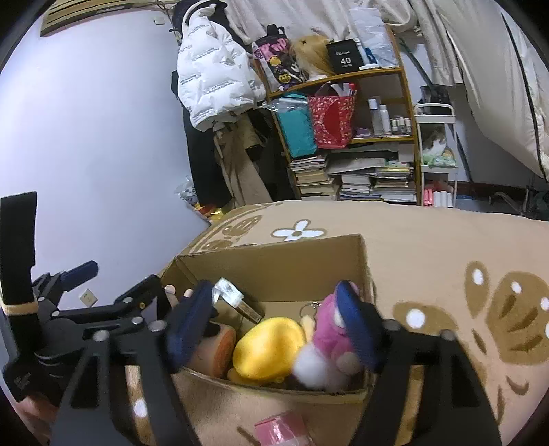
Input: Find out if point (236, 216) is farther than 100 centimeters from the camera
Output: No
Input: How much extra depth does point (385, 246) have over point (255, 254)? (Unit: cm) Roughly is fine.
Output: 8 centimeters
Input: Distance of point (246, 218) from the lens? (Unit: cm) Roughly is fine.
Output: 59 centimeters
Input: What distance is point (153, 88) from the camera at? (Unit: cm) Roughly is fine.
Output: 95 centimeters
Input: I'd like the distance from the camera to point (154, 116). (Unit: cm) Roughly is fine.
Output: 101 centimeters
